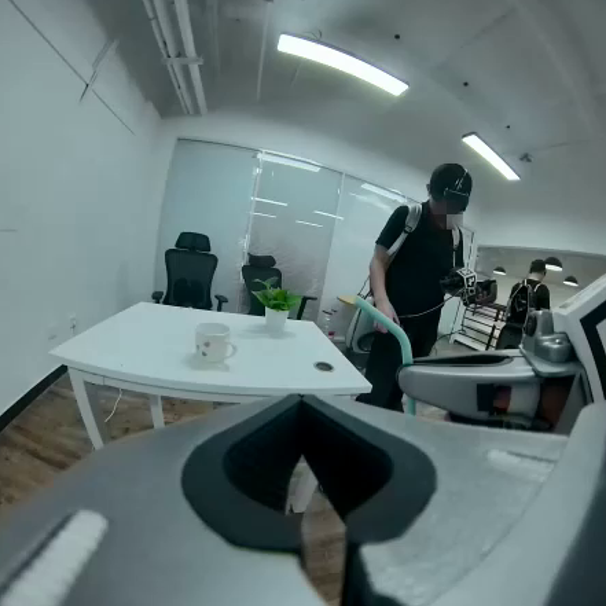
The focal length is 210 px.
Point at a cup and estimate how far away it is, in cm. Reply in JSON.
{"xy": [215, 342], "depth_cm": 51.3}
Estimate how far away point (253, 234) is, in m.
2.421
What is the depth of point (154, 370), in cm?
43.5
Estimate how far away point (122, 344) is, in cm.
49.3
